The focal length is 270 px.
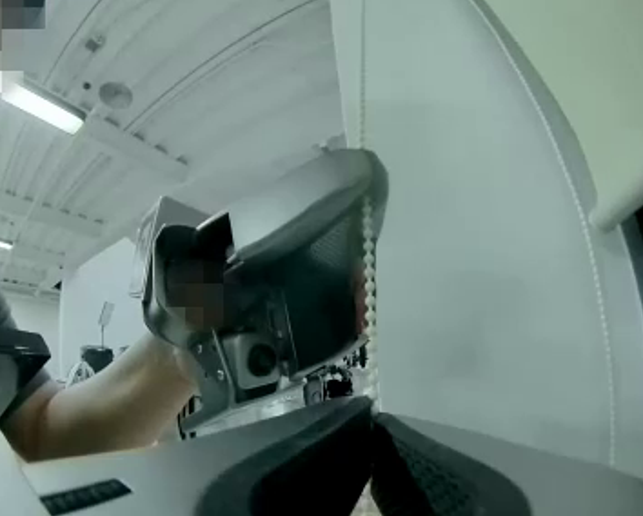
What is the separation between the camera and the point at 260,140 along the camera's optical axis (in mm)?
1925

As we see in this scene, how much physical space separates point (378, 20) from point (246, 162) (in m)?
1.792

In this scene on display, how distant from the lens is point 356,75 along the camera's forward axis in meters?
0.320

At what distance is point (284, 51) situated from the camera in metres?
1.352

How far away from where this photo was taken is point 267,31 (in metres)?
1.230

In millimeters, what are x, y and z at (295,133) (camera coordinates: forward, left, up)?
(1815, 195, 844)

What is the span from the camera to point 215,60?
1.366 m

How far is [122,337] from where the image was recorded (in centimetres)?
407.8

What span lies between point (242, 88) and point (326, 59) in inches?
21.24

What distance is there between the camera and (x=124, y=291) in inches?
161.22

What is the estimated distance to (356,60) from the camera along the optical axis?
0.330 meters

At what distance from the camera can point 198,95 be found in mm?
1591

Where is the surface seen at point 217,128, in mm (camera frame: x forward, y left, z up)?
(1891, 770, 929)

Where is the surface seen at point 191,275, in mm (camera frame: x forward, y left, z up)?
(156, 75, -9)

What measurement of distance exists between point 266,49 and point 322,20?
1.125ft

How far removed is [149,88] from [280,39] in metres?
0.857
